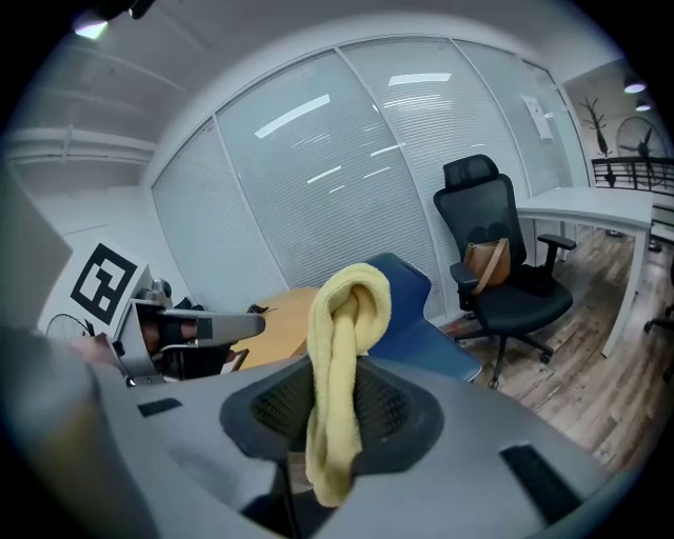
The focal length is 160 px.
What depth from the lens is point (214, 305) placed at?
1265mm

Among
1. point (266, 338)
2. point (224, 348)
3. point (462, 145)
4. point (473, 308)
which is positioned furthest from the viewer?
point (462, 145)

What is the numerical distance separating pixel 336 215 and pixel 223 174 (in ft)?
3.009

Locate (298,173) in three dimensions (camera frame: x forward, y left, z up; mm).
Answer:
(905, 243, 633)

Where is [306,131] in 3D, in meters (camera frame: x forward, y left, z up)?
(0.814, 0.190, 0.906)

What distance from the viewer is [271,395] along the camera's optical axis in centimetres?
5.7

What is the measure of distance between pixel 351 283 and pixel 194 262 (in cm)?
168.1

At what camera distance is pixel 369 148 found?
0.822 m

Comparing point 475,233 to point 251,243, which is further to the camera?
point 251,243

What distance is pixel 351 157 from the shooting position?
33.45 inches

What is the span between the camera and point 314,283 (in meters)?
1.118

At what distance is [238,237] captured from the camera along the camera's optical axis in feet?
3.475

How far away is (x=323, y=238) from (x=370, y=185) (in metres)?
0.440

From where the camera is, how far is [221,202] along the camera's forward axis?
3.256 feet

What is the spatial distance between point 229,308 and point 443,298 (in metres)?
1.783

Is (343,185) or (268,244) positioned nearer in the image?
(343,185)

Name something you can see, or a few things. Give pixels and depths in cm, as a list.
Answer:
- yellow cloth (344, 338): 8.7 cm

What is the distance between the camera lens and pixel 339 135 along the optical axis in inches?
31.91
